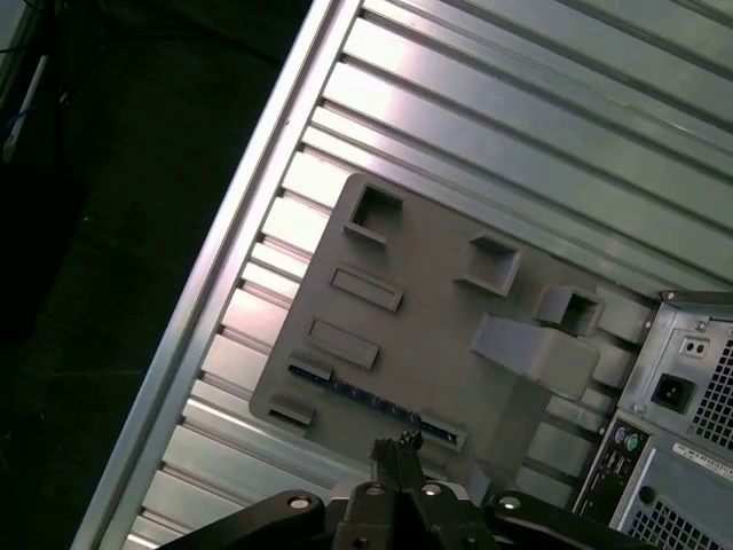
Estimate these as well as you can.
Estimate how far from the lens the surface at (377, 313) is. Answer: approximately 14.0 in
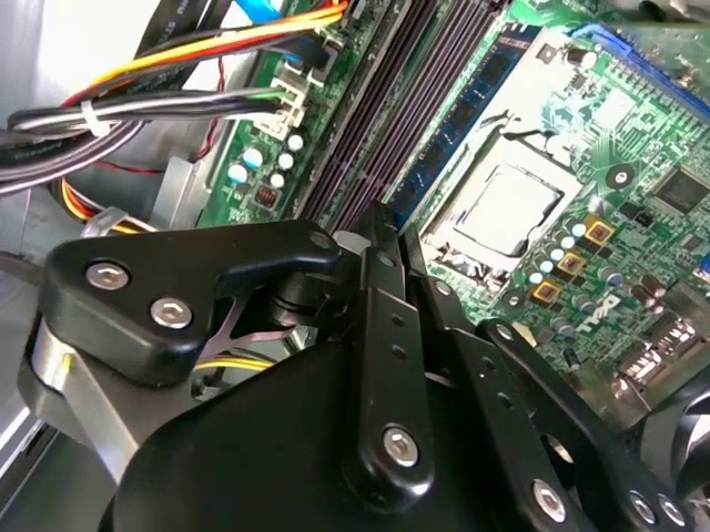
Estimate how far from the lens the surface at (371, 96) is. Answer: approximately 6.7 in
